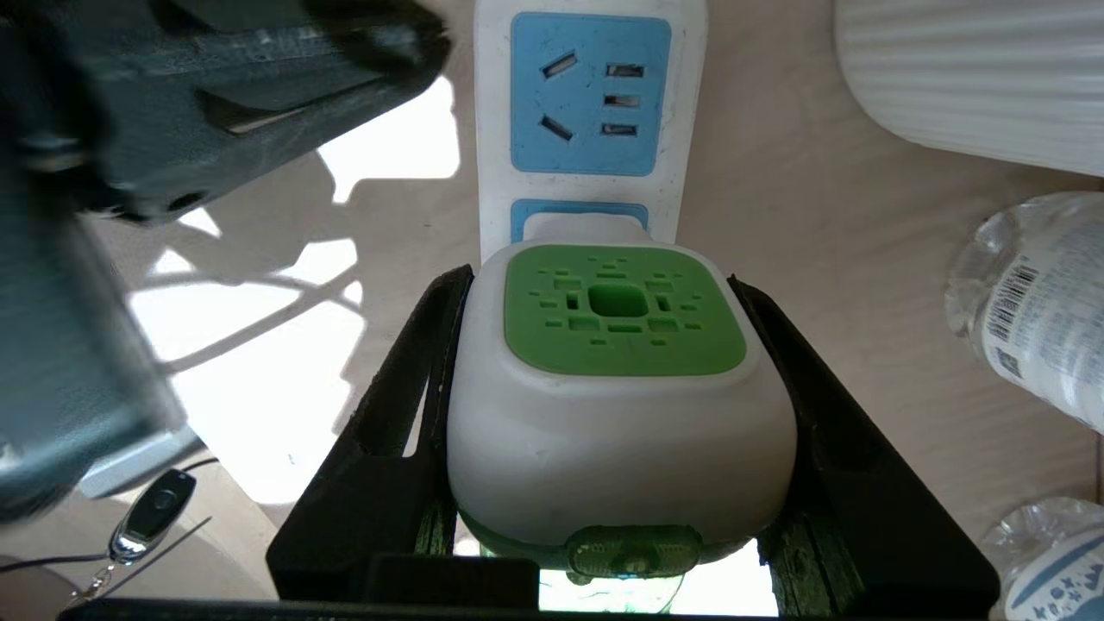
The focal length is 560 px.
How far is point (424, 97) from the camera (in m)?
0.168
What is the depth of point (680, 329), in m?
0.084
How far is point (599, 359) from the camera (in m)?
0.078
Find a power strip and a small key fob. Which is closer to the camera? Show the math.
Power strip: at (592, 104), depth: about 13.1 cm
Small key fob: at (154, 514), depth: about 38.9 cm
Depths: 13.1 < 38.9
Answer: power strip
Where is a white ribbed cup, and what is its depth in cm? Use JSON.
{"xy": [974, 77], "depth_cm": 12.8}
